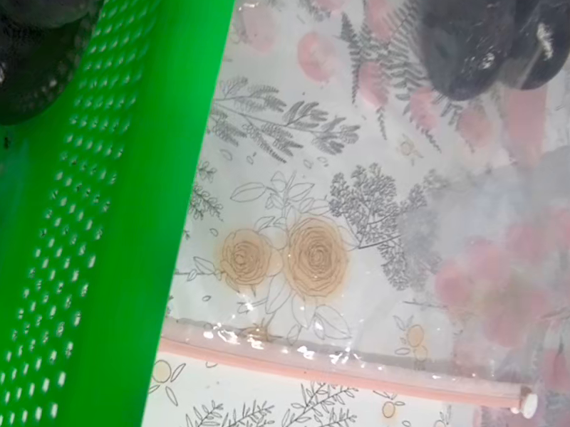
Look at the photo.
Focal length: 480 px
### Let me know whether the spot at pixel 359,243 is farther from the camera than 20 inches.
No

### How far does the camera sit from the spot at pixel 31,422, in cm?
11.7

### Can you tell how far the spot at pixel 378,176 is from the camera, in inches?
11.3

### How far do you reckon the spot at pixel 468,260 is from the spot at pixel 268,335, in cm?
14.6

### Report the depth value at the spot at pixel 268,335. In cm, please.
23.5

